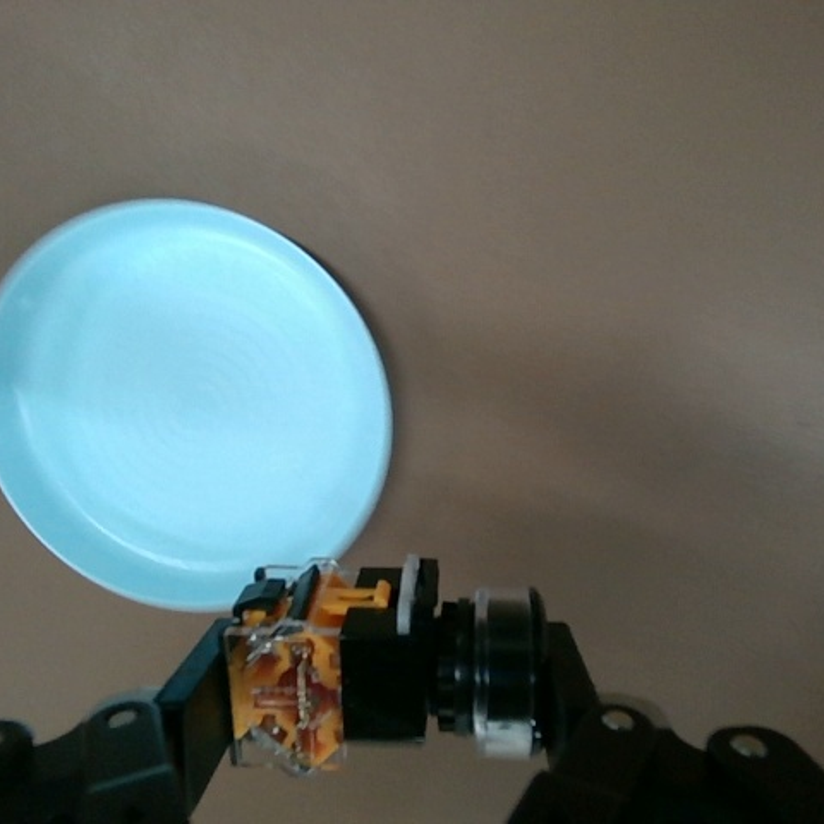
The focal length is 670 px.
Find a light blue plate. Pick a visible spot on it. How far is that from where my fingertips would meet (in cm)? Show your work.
Where the fingertips would meet: at (389, 670), depth ≈ 16.4 cm
Light blue plate: at (179, 387), depth ≈ 30.5 cm
Forward = object depth - fingertip depth = 30.5 - 16.4 = 14.1 cm
Right of the fingertips ≈ -10.5 cm
Down from the fingertips ≈ -7.7 cm
Distance = √(forward² + right² + down²) = √(14.1² + (-10.5)² + (-7.7)²) = 19.2 cm
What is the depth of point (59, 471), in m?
0.31
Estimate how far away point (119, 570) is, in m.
0.32
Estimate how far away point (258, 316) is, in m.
0.30
